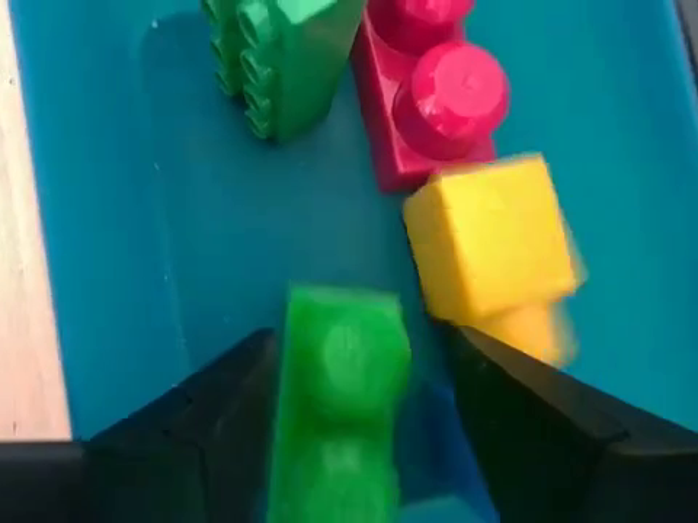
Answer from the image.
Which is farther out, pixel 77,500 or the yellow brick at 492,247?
Probably the yellow brick at 492,247.

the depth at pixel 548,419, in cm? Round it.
The camera is 7 cm from pixel 548,419.

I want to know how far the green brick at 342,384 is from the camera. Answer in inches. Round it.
Depth: 4 in.

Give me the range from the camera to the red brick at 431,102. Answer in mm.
Roughly 121 mm.

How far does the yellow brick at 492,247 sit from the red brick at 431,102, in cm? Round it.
~4 cm

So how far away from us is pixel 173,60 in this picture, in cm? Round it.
It's 14 cm away.

